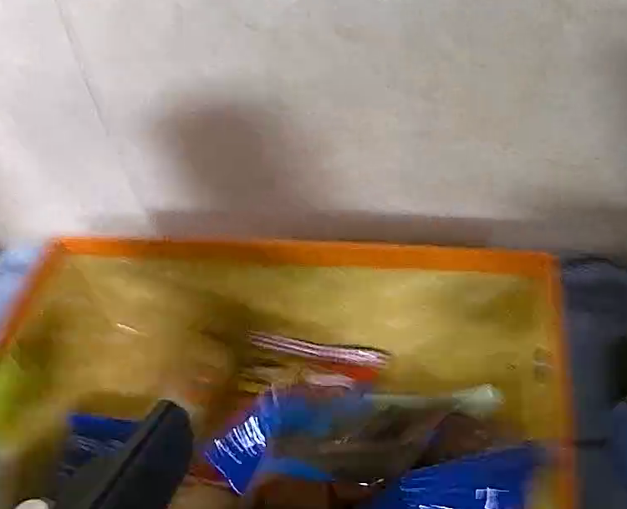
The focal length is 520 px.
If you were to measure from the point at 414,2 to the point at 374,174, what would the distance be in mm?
104

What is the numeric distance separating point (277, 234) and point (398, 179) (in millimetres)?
100

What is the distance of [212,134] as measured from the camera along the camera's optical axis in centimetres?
30.5

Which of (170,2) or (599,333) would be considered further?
(599,333)

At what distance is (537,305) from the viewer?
0.25 meters

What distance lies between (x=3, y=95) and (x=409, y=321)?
34.6 centimetres

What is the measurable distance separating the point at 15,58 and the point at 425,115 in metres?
0.29

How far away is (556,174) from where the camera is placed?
0.25m

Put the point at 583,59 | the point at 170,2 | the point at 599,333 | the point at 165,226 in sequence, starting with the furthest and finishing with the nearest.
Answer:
the point at 165,226 > the point at 599,333 > the point at 170,2 > the point at 583,59

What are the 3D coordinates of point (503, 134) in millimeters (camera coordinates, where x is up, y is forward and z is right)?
(61, 242, 94)

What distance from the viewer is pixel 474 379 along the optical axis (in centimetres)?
28.5

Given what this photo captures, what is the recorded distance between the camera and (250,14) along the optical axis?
0.787 ft

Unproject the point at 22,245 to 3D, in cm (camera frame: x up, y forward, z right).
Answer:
(1.0, 49.1, -31.6)

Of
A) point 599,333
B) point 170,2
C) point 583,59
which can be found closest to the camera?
point 583,59

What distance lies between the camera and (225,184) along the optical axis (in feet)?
1.09

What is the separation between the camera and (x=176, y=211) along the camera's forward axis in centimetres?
36.8

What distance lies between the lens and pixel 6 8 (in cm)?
28.0

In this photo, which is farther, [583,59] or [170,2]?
[170,2]

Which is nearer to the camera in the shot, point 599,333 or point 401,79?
point 401,79

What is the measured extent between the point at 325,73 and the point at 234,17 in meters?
0.06

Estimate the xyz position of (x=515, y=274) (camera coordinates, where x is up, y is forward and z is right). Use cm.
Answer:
(-1.0, 24.7, 10.2)

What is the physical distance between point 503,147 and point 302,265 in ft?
0.41

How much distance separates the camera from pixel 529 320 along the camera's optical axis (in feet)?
0.83
